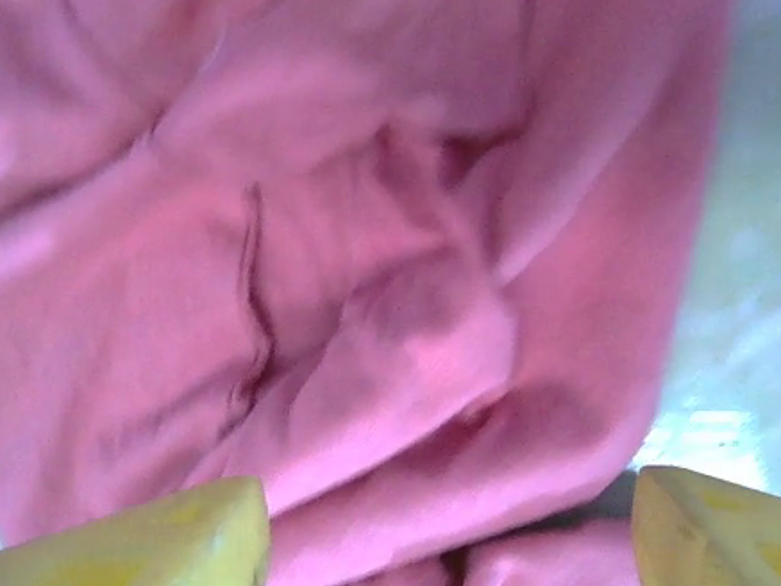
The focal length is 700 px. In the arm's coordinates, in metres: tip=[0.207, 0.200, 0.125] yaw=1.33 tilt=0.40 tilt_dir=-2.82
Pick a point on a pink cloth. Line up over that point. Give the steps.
Pink cloth: at (331, 222)
Spot straight below the gripper: (525, 339)
Error right in the picture ≈ -0.061 m
Error up in the picture ≈ 0.029 m
Picture right, in the arm's axes = (cos(yaw), sin(yaw)) = (cos(1.33), sin(1.33)) = (0.238, 0.971)
Picture up, in the arm's axes = (-sin(yaw), cos(yaw)) = (-0.971, 0.238)
Move = error right × picture right + error up × picture up = -0.061 × (0.238, 0.971) + 0.029 × (-0.971, 0.238) = (-0.043, -0.052) m
Target = tip + move = (0.207, 0.200) + (-0.043, -0.052) = (0.164, 0.148) m
Distance to move = √((-0.043)² + (-0.052)²) = 0.067 m
Lined up before the move (within 0.02 m)? 0.067 ≥ 0.02, so no
